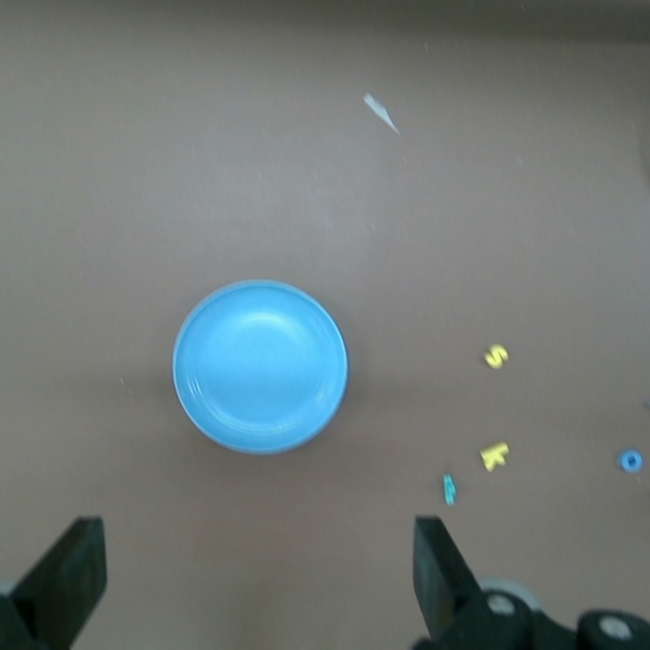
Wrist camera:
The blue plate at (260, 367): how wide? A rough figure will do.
20 cm.
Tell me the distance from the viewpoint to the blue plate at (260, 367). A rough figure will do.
62 cm.
